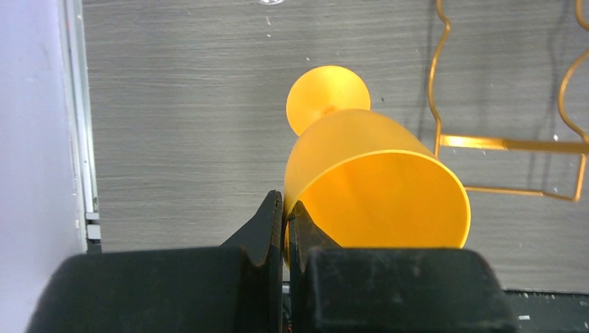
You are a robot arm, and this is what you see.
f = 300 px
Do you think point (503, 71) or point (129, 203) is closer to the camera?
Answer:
Point (503, 71) is nearer the lens.
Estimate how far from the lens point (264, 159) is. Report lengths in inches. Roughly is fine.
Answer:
Looks like 15 inches.
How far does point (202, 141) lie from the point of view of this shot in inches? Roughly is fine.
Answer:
About 15 inches.
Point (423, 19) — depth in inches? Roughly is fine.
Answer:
That's 14 inches.
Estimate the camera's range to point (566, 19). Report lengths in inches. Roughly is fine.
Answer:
Somewhere near 13 inches.
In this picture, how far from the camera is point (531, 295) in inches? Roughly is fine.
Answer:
Estimated at 15 inches.
